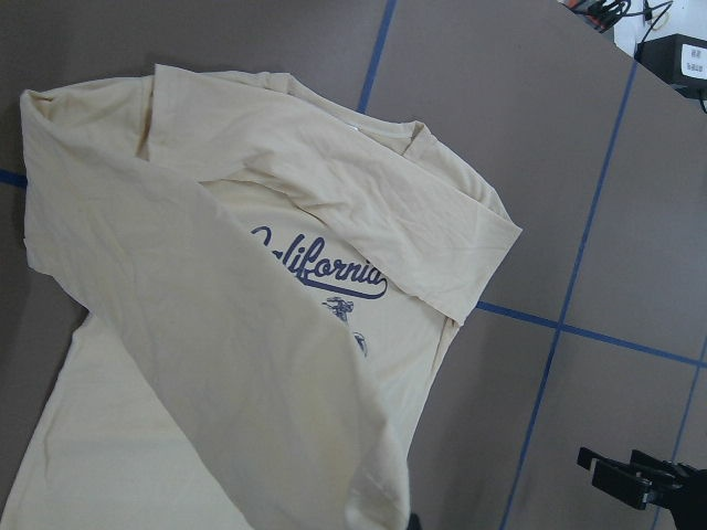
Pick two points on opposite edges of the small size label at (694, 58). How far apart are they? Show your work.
Actual size ≈ 5.1 cm
Opposite edges: (694, 46), (694, 77)
Size in the image = 77 − 46 = 31 px
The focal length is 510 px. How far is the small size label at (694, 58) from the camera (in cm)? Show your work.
Depth = focal length × actual size / size in the image = 510 × 5.1 / 31 = 83.9 cm
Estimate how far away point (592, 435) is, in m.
0.809
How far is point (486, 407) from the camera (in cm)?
68.9
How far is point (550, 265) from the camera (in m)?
0.714
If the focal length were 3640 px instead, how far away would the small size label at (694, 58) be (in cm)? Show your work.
Depth = focal length × actual size / size in the image = 3640 × 5.1 / 31 = 598.8 cm
